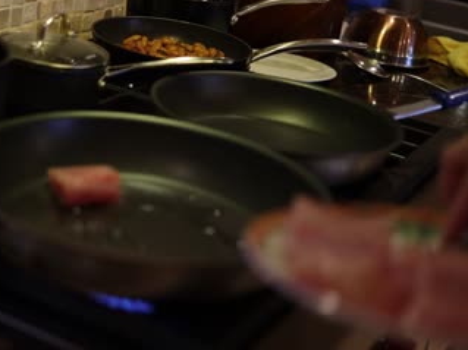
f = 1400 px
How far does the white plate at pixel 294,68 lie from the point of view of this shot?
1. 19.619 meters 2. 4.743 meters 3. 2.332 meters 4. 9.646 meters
3
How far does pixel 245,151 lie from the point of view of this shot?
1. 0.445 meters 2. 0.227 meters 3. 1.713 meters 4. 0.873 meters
3
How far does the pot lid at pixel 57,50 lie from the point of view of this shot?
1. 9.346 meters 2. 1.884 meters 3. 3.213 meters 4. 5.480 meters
2
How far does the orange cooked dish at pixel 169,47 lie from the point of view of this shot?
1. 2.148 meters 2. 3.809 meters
1
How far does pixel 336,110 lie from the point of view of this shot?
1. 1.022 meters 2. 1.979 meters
2
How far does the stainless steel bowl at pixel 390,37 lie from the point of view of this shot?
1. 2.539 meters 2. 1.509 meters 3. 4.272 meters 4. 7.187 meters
1
